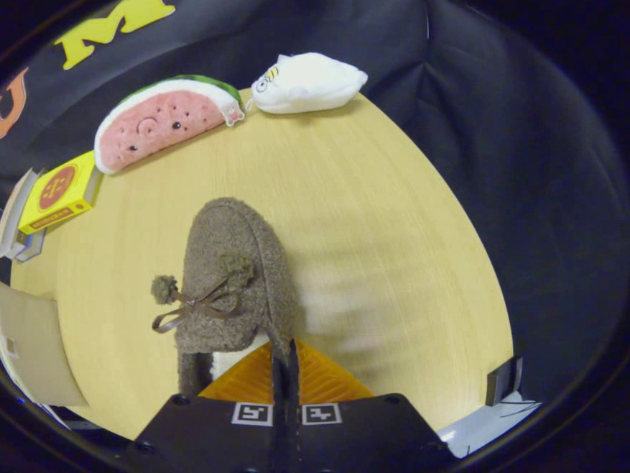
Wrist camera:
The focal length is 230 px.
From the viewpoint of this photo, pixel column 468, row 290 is 223 mm away.
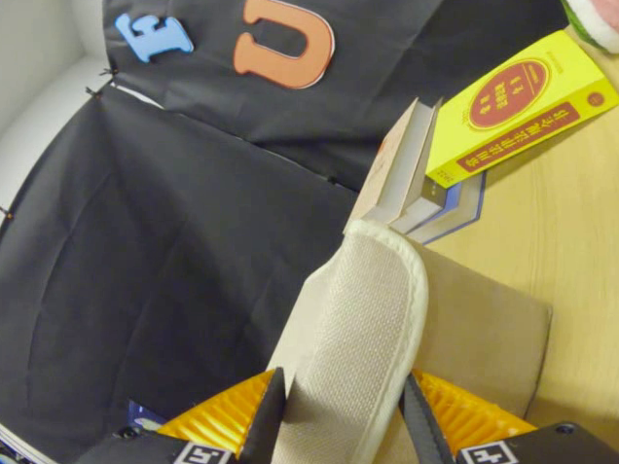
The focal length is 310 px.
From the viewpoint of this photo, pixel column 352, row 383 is 108 mm away.
